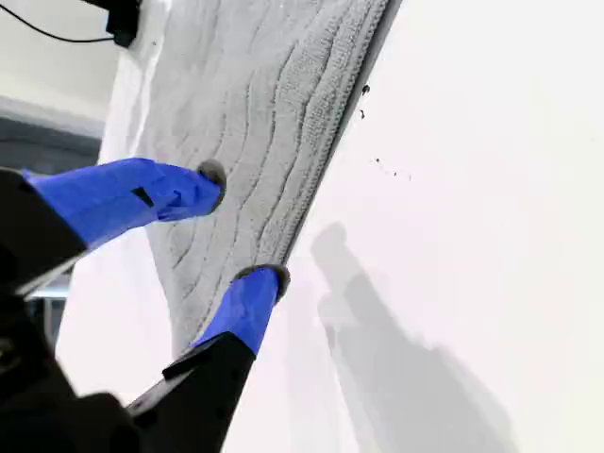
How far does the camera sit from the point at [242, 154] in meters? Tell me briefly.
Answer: Close to 0.186 m.
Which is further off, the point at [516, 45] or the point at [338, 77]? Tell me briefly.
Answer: That's the point at [338, 77].
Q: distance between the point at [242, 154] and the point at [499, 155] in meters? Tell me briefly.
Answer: About 0.120 m.
